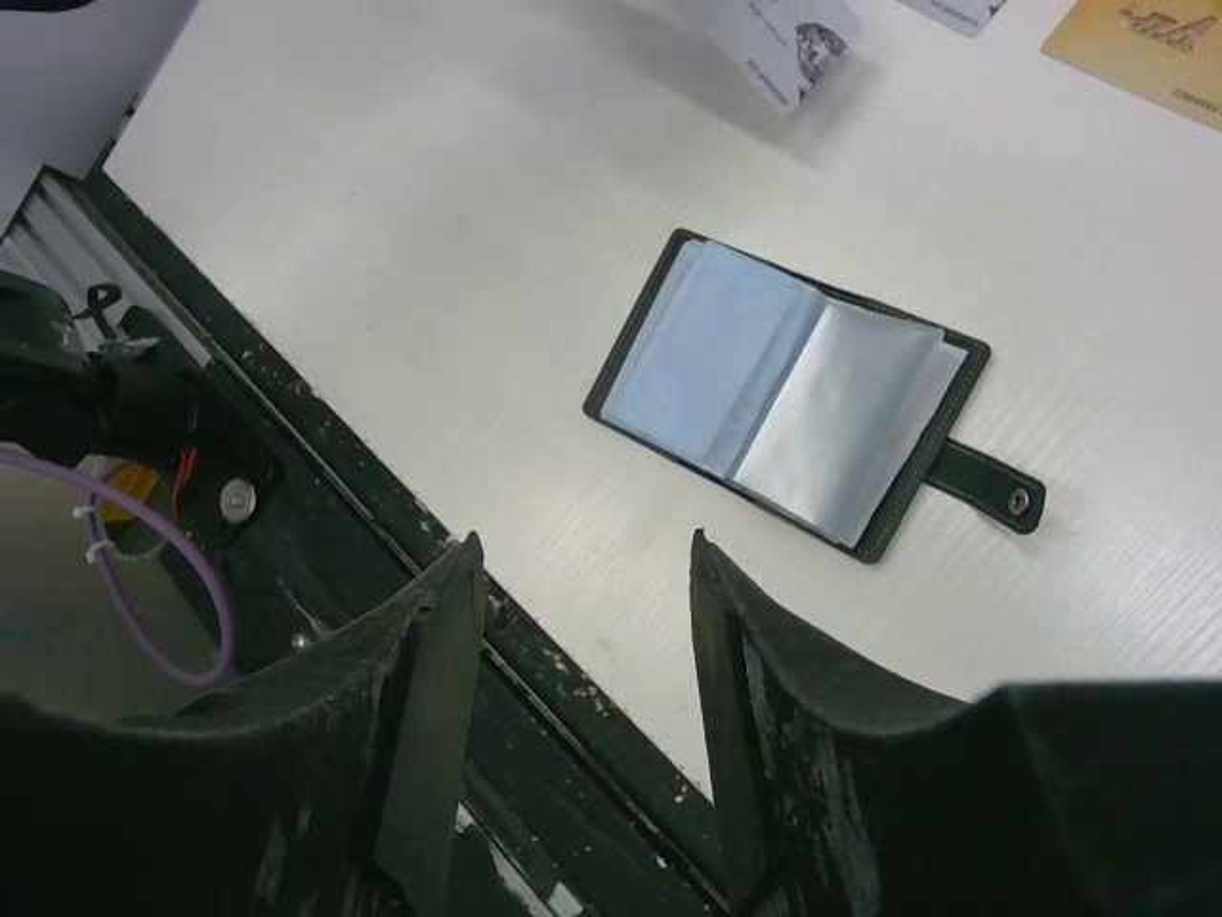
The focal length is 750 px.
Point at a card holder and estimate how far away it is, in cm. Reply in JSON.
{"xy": [770, 381], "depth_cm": 33.7}
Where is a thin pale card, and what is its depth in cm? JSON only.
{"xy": [1156, 48], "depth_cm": 30.1}
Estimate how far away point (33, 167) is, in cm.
60.4
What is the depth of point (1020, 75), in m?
0.321
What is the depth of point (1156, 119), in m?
0.298
